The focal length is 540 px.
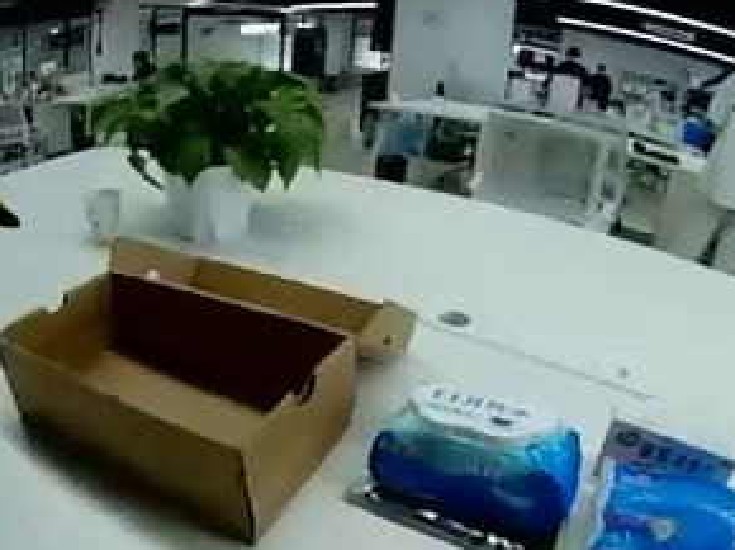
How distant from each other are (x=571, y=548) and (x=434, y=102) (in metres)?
4.13

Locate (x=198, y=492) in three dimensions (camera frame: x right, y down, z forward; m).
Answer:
(-0.114, 0.141, 0.322)

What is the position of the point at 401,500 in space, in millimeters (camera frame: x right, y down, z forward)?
(24, 161, 359)

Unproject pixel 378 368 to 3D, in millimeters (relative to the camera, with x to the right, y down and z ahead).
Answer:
(12, 95, 535)

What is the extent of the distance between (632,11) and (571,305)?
6.21 m

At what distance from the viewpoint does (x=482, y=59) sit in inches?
207.26

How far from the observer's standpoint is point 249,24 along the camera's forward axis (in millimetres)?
5667

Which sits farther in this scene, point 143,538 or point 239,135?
point 239,135

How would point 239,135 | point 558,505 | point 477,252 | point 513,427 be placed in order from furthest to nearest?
point 477,252
point 239,135
point 513,427
point 558,505

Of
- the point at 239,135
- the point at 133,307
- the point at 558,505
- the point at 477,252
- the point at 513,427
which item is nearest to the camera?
the point at 558,505

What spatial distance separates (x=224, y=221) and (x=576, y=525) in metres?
0.70

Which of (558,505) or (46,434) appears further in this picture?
(46,434)

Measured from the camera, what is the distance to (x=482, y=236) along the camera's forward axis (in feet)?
3.19

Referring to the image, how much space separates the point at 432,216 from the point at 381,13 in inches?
205.16

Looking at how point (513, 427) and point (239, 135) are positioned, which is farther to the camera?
point (239, 135)

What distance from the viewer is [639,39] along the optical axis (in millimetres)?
5459

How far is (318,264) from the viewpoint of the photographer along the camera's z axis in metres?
0.79

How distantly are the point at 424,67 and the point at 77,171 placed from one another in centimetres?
451.9

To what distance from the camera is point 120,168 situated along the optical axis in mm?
1443

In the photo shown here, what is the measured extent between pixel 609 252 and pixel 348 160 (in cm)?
408.8

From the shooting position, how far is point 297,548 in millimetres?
323

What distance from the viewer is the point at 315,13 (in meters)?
5.62

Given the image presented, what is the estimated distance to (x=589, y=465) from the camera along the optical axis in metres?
0.41
